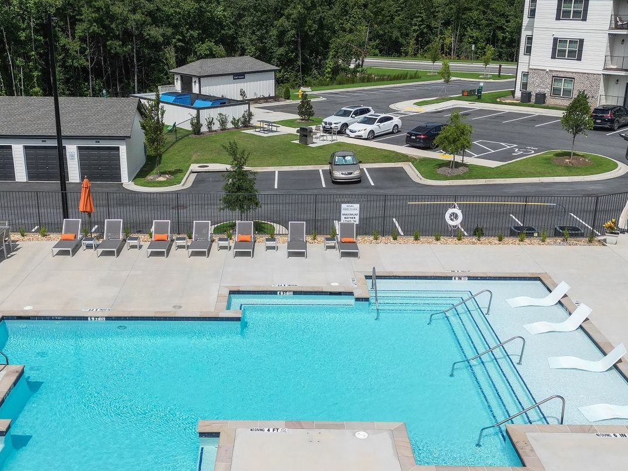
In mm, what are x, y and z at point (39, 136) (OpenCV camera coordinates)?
(-12936, -4658, 34140)

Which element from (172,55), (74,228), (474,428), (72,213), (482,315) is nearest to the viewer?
(474,428)

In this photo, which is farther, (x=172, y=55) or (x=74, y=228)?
(x=172, y=55)

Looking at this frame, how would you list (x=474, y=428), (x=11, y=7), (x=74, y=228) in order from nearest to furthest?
1. (x=474, y=428)
2. (x=74, y=228)
3. (x=11, y=7)

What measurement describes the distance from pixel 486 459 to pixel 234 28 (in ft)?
208

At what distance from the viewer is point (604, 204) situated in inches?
1268

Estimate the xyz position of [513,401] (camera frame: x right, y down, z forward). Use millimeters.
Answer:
(4523, 3779, 16804)

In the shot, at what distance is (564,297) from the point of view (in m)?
21.4

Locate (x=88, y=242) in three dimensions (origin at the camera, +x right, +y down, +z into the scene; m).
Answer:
(-7.81, 0.23, 25.08)

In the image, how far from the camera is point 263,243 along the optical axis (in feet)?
84.2

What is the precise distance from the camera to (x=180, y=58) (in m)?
66.8

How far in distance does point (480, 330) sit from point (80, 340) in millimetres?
10821

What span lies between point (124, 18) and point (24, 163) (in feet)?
99.5

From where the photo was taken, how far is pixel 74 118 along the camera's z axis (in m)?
35.8

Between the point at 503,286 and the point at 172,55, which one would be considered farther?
the point at 172,55

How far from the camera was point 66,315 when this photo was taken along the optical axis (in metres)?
20.0

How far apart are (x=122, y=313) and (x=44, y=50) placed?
148 feet

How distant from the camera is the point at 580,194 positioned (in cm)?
3332

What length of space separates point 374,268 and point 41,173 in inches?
772

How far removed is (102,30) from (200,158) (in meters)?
28.1

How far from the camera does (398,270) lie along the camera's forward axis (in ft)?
76.8

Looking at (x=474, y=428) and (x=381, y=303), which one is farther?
(x=381, y=303)

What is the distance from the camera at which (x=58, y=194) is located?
33.0 metres
